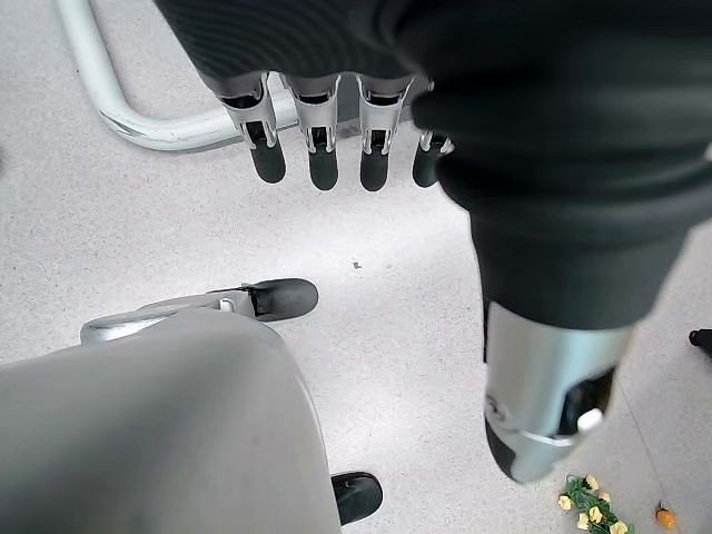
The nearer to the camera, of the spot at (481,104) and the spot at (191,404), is the spot at (481,104).
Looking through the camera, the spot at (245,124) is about 139 mm away.
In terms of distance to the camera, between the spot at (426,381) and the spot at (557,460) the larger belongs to the spot at (426,381).
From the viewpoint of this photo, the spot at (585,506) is 565 mm away.
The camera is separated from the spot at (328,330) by 570 mm.
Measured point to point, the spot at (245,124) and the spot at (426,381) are 520 mm apart.
